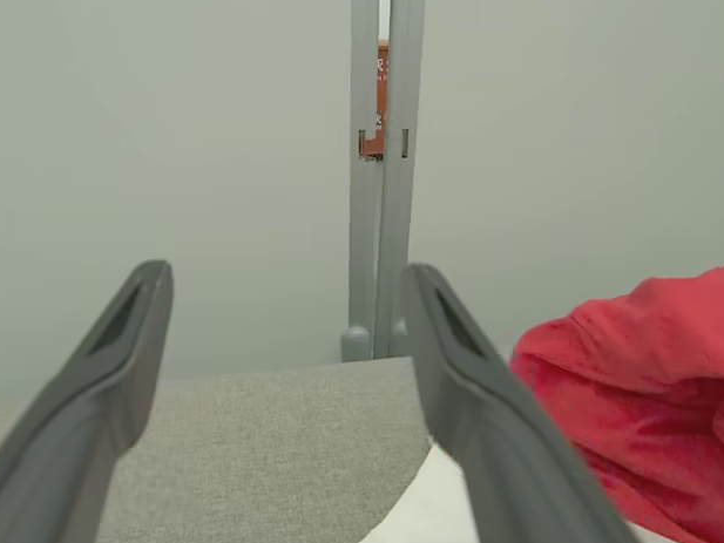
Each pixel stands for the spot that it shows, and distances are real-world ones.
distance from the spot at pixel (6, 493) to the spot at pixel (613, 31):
0.782 meters.
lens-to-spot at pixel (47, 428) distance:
0.065 meters.
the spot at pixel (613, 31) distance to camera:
0.699 meters.
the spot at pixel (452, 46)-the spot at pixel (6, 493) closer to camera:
The spot at pixel (6, 493).
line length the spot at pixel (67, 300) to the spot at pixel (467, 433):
0.677 meters.
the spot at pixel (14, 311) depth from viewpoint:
0.637 meters.
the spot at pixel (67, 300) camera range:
0.649 meters.
